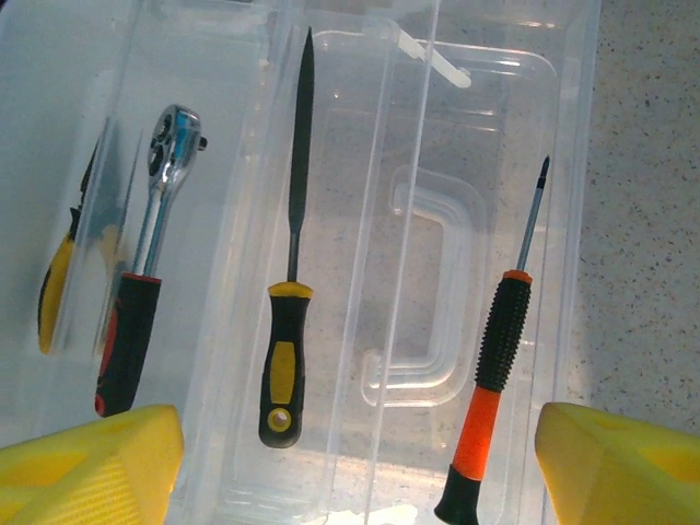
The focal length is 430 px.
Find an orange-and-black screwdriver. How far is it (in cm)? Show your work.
Pixel: (455, 509)
Edge pixels: (484, 337), (518, 345)
Apparent size = sqrt((518 - 484)^2 + (345 - 337)^2) = 35 px
Actual size ≈ 1.3 cm
Distance = focal length * actual size / apparent size = 430 * 1.3 / 35 = 16.0 cm
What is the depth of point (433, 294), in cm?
28.0
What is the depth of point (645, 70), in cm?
29.7
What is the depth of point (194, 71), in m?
0.304
